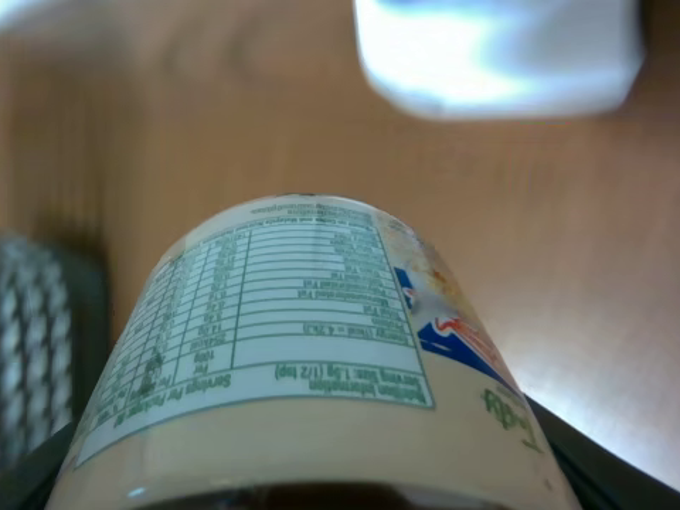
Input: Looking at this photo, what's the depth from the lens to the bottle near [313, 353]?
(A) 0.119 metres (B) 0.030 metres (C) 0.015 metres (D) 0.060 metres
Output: D
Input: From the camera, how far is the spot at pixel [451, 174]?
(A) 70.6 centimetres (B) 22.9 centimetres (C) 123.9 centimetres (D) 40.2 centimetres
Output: B
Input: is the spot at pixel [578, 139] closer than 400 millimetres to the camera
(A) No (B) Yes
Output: B
